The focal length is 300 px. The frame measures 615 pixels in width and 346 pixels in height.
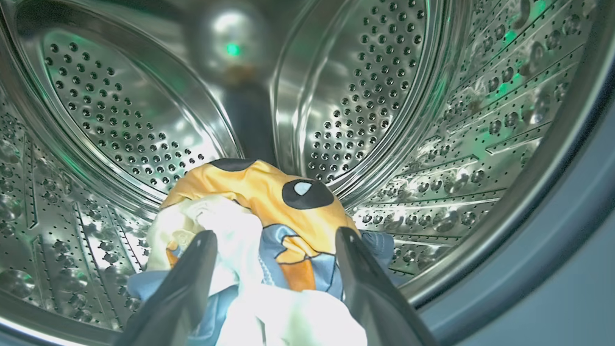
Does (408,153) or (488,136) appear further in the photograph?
(408,153)

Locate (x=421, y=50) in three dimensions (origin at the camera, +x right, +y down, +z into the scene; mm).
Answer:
(136, -147, 373)

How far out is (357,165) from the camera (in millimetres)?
422

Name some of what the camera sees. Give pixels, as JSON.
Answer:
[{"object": "drum", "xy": [108, 112]}]

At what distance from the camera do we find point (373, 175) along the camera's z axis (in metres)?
0.422

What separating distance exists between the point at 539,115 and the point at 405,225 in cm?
15.6

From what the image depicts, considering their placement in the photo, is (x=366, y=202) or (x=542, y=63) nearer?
(x=542, y=63)

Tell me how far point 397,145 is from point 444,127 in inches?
2.51

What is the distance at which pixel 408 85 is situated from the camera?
1.287 feet

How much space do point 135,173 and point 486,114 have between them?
0.412 metres

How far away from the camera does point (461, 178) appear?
1.032ft

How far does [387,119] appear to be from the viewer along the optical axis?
0.408 m

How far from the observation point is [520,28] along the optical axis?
0.911 ft

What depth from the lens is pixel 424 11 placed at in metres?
0.355

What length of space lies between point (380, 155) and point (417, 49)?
13.7cm

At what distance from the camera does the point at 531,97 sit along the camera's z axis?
0.267 meters

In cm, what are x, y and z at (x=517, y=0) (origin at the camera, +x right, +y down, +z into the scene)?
(18.8, -15.5, 28.0)
